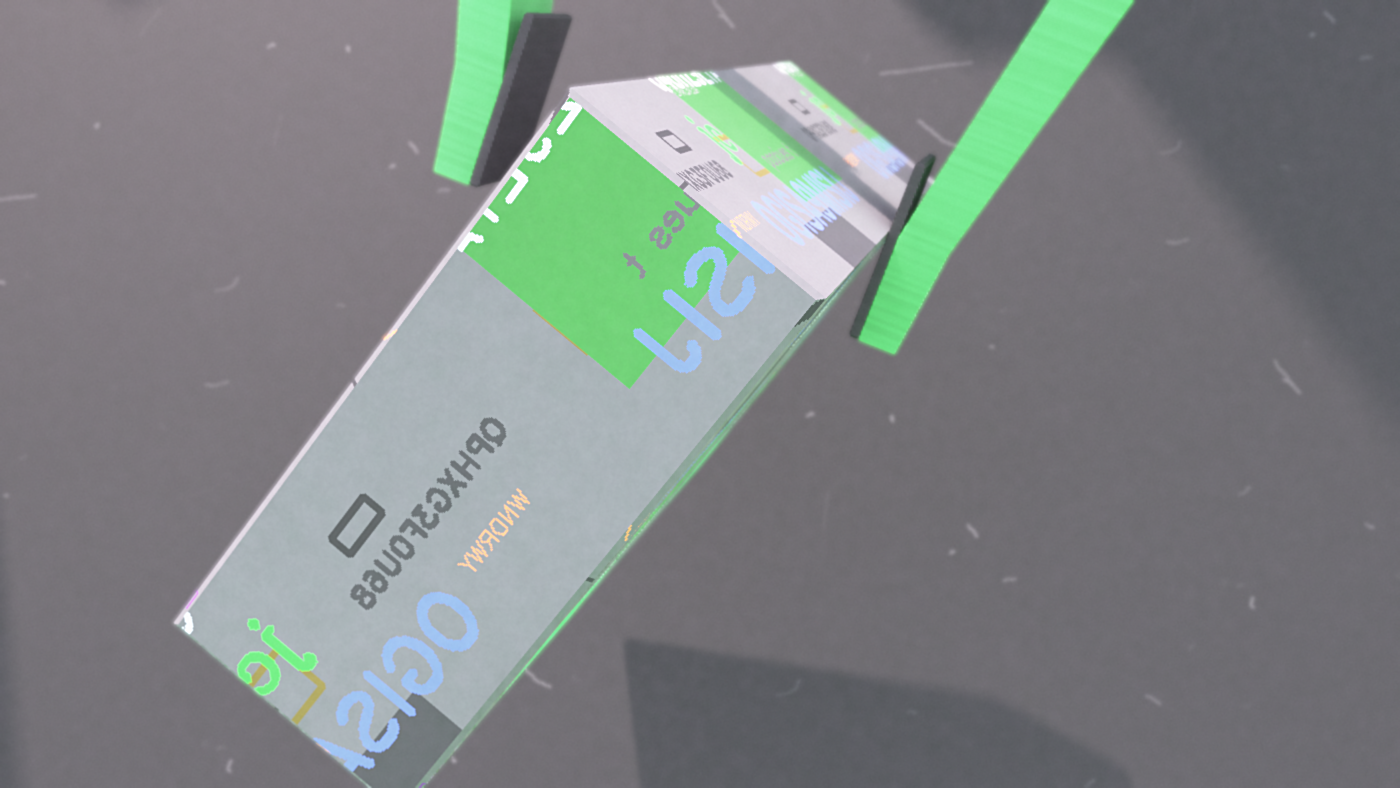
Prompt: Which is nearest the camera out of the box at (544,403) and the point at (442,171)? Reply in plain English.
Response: Of the two, the box at (544,403) and the point at (442,171), the one nearest the camera is the box at (544,403).

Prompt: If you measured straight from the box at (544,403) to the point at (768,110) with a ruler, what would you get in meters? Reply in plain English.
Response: The actual distance between the box at (544,403) and the point at (768,110) is close to 0.099 m.

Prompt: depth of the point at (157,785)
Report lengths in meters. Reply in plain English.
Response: The range from the camera to the point at (157,785) is 0.407 m.

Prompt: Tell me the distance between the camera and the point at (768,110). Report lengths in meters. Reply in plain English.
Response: The distance from the camera to the point at (768,110) comes out to 0.302 m.

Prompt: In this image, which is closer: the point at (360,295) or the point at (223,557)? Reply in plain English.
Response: Out of the point at (360,295) and the point at (223,557), closest to the camera is the point at (223,557).

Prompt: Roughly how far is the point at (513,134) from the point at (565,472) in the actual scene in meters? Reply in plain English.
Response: The Euclidean distance from the point at (513,134) to the point at (565,472) measures 0.097 m.

